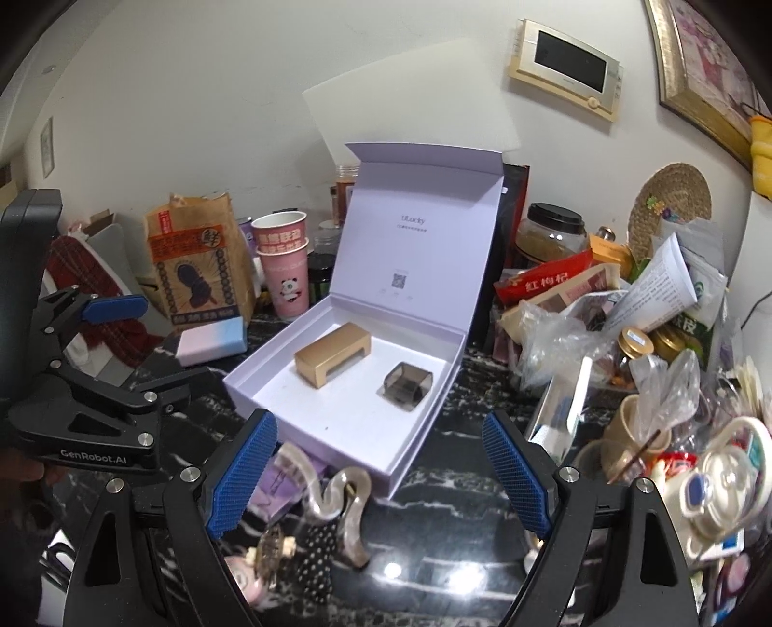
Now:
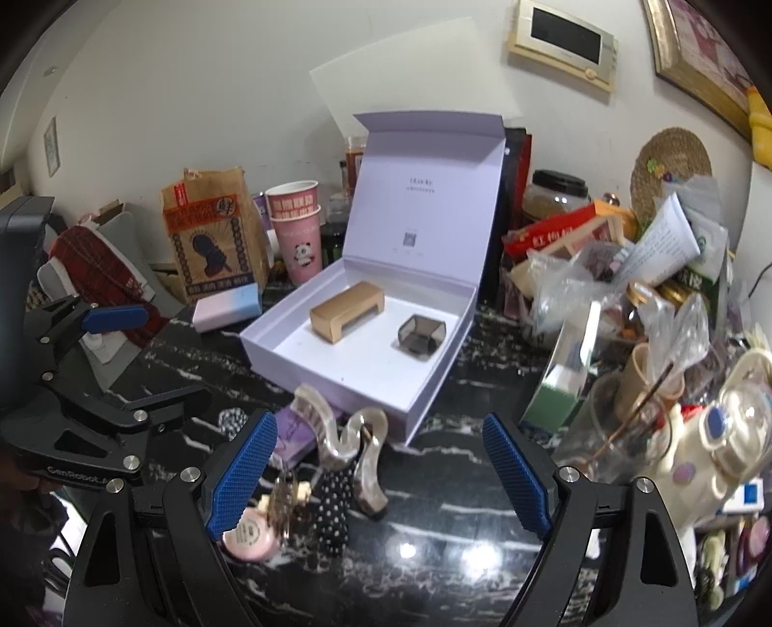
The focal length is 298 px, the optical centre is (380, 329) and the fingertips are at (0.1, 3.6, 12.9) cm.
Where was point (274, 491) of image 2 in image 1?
[260, 543]
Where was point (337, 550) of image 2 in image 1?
[322, 599]
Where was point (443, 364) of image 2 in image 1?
[428, 415]
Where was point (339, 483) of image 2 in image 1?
[323, 538]
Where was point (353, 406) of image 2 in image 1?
[337, 462]
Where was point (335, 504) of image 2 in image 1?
[319, 558]
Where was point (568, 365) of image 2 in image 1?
[555, 424]
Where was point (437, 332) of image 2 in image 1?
[424, 382]
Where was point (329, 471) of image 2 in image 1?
[313, 526]
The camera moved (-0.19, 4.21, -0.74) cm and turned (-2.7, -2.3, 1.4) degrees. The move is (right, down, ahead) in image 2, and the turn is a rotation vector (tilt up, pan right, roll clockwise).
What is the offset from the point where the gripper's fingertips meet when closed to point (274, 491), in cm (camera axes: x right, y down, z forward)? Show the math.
Same point in image 1: (260, 543)
Lens distortion: too large to triangulate
Depth by eye ≈ 20.2 cm
Right of the camera ≈ -8.5 cm
Down from the camera ≈ 13.0 cm
Offset = (right, down, depth) - fingertips = (-8.5, 13.0, 20.2) - (0.1, 3.6, 12.9) = (-8.6, 9.4, 7.3) cm
Would closing now pinch that exact spot? no
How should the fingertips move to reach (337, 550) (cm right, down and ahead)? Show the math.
Same point in image 1: (322, 599)
Lens distortion: too large to triangulate
Depth by eye ≈ 18.3 cm
Right of the camera ≈ -3.4 cm
Down from the camera ≈ 17.2 cm
Offset = (right, down, depth) - fingertips = (-3.4, 17.2, 18.3) - (0.1, 3.6, 12.9) = (-3.5, 13.6, 5.4) cm
Would closing now pinch that exact spot? no
